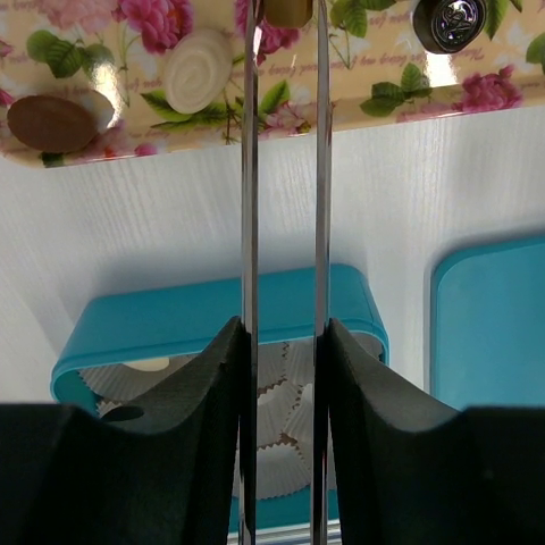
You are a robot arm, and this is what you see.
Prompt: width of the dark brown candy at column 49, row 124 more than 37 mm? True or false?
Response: false

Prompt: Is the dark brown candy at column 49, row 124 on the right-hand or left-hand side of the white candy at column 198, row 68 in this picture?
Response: left

